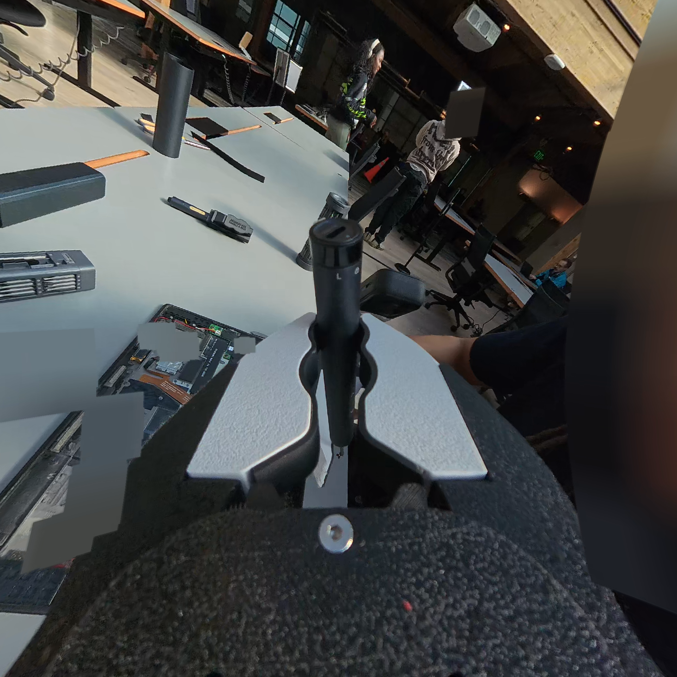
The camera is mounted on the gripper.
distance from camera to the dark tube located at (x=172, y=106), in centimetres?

The depth is 67.3 cm.

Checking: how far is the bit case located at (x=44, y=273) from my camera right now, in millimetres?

The depth is 317 mm.

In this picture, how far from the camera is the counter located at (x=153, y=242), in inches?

Around 19.6 in.

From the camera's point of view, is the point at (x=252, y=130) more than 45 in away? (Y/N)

Y

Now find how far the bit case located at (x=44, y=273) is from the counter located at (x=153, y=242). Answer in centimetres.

The distance is about 20.5 cm.

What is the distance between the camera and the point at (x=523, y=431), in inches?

Estimated at 14.0 in.

